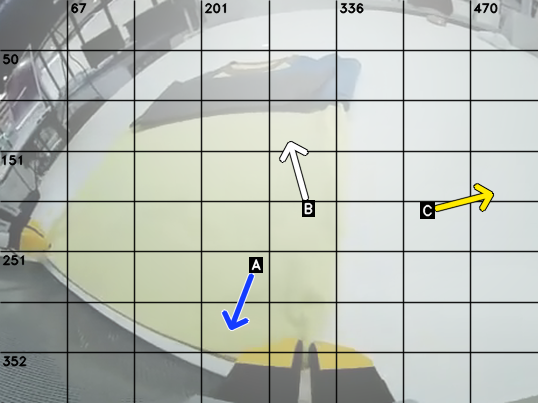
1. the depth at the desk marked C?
14.4 cm
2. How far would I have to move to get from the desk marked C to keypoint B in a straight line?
18.8 cm
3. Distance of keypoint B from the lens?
22.4 cm
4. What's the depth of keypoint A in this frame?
13.5 cm
